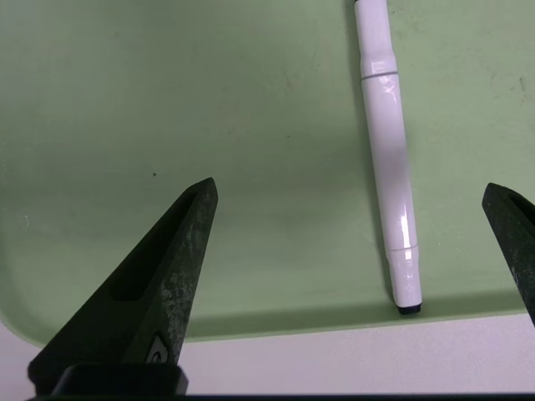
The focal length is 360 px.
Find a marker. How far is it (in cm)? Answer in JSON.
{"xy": [389, 167], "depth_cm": 16.6}
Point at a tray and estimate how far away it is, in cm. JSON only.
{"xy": [132, 112], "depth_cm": 17.1}
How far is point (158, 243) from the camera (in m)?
0.089
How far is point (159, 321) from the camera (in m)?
0.077
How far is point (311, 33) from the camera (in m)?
0.165
